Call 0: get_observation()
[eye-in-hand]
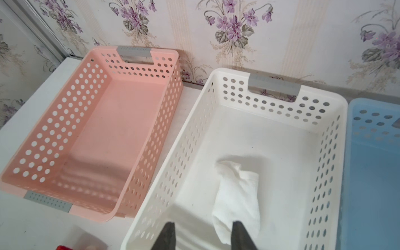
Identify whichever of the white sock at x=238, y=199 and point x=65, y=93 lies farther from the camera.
It would be point x=65, y=93.
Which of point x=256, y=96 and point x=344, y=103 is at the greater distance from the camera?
Point x=256, y=96 sits farther back.
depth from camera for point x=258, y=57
Roughly 355 millimetres from the viewpoint.
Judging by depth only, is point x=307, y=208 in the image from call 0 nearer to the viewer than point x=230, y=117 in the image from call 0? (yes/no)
Yes.
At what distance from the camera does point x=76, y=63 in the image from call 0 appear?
Somewhere near 536 millimetres.
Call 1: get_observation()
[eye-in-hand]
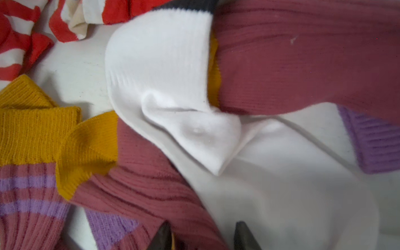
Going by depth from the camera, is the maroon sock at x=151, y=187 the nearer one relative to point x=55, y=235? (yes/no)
Yes.
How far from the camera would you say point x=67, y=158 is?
Looks like 136 millimetres.
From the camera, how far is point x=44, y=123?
I'd say 152 millimetres.
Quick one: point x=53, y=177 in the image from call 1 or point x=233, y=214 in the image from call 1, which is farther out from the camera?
Point x=53, y=177 in the image from call 1 is deeper.
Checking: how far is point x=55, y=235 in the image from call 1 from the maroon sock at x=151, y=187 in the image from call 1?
Somewhere around 94 millimetres.
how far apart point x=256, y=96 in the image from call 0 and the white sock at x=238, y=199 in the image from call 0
About 169 millimetres apart.
